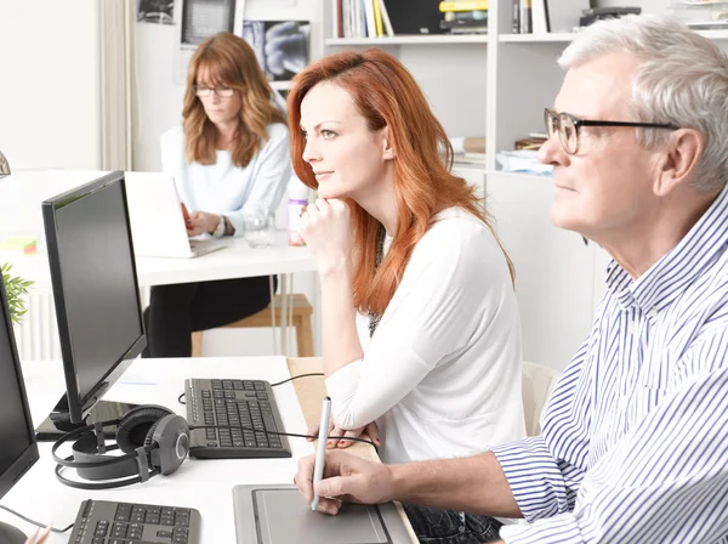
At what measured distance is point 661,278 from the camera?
1.17 m

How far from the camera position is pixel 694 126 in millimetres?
1138

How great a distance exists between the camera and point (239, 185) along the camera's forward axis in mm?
3771

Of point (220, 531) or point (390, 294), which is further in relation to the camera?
point (390, 294)

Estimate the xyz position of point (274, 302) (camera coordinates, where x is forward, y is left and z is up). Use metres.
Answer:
(3.97, 0.35, -0.12)

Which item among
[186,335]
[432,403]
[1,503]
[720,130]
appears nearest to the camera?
[720,130]

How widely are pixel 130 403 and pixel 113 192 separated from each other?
0.38 m

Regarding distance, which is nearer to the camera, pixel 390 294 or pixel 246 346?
pixel 390 294

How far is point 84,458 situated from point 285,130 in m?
2.42

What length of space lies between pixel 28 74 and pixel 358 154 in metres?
2.65

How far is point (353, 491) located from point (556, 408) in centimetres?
32

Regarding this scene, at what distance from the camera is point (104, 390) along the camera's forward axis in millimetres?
1632

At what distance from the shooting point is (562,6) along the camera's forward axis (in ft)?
11.5

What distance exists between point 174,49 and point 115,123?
43cm

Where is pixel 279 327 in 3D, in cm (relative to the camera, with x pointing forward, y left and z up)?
(435, 36, -24)

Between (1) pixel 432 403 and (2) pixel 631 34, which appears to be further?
(1) pixel 432 403

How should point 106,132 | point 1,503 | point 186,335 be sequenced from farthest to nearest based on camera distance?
point 106,132 → point 186,335 → point 1,503

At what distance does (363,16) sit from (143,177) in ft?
5.09

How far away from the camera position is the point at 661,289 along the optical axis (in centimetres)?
118

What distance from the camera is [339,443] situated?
5.68ft

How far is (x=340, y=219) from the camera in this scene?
1992 millimetres

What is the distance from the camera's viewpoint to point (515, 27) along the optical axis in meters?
3.59

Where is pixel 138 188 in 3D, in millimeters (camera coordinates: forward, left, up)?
(3031, 675, 249)
